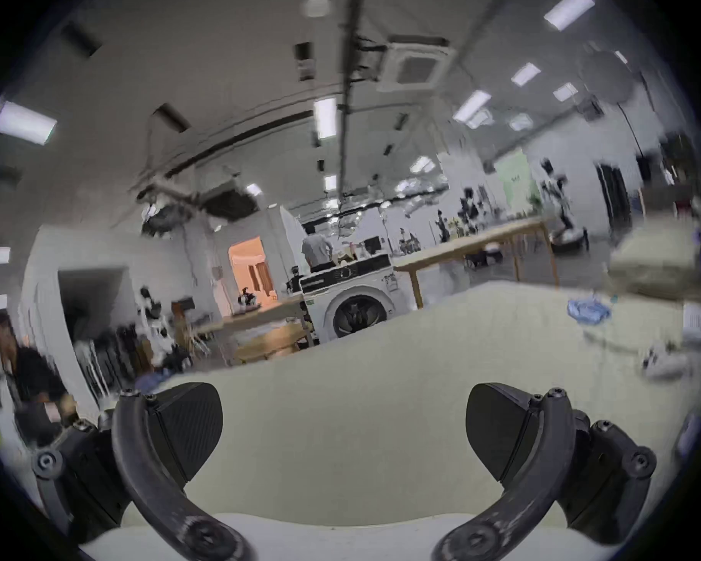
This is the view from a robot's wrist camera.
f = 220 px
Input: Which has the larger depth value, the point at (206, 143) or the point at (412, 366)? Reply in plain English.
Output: I'd go with the point at (206, 143).
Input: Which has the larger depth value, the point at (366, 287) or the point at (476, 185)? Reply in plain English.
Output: I'd go with the point at (476, 185).
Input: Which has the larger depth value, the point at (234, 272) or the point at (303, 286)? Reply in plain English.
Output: I'd go with the point at (234, 272).
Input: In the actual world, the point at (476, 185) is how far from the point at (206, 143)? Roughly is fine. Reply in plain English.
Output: It comes to 7.0 meters.
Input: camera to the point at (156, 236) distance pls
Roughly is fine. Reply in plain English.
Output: 4.5 meters or so.
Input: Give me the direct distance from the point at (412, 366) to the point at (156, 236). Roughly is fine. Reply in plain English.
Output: They're about 7.1 meters apart.
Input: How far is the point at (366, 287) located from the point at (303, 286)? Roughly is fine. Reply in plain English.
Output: Estimated: 0.4 meters.
